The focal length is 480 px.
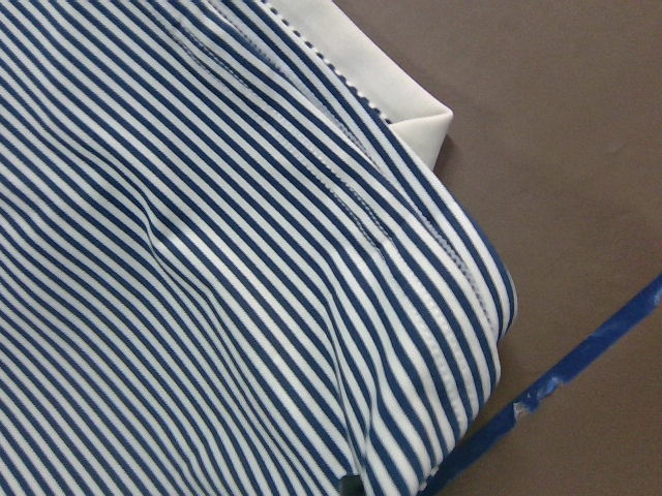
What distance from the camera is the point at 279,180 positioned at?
194mm

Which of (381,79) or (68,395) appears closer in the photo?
(381,79)

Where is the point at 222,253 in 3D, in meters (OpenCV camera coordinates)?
(-0.045, 0.003, 0.197)

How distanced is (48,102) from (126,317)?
0.356 ft

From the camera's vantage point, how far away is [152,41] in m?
0.215

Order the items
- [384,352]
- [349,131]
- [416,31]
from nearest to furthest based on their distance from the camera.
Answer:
[384,352]
[349,131]
[416,31]

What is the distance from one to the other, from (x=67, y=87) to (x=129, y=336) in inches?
4.72

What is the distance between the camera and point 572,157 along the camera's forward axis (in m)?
0.206

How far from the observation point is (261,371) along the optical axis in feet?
0.596

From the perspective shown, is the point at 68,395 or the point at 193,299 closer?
the point at 193,299

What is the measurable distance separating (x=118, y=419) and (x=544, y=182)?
0.721 feet

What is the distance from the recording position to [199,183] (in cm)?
20.6

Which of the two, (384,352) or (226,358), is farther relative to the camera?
(226,358)

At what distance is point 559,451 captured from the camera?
196 mm

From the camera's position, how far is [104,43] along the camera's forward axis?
0.721 ft

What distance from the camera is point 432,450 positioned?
0.492 feet

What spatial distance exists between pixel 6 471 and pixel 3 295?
8.5 centimetres

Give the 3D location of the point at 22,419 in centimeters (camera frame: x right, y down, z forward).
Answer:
(-15.0, 8.4, 23.0)

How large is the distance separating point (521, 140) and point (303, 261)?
110 millimetres

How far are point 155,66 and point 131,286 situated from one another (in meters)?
0.101

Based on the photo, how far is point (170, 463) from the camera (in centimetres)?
21.3

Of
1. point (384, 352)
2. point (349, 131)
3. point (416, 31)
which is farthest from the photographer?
point (416, 31)

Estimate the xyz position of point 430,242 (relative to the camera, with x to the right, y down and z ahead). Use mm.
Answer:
(34, -1, 165)
